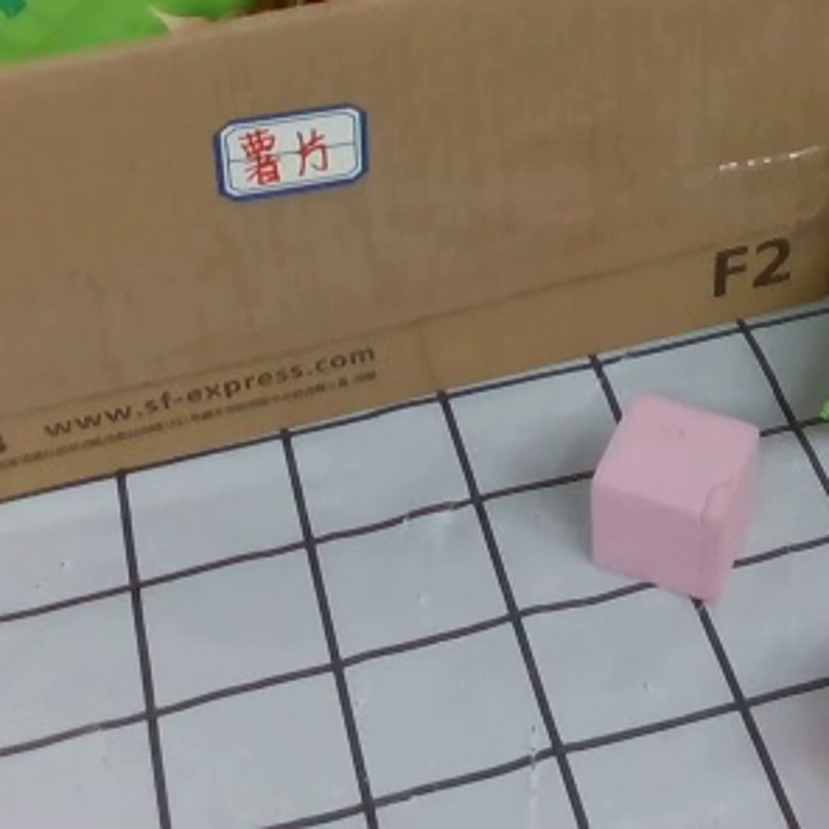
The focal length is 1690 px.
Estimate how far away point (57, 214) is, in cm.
41.6
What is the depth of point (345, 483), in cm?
48.5
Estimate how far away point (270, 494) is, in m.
0.484
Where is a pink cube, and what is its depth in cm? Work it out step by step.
Position in the image: (676, 477)
Endpoints: (648, 580), (699, 411)
Apparent size = √((699 − 648)² + (580 − 411)²) = 177 px
Physical size ≈ 4.7 cm
Depth = focal length × physical size ÷ apparent size = 1690 × 4.7 ÷ 177 = 44.9 cm
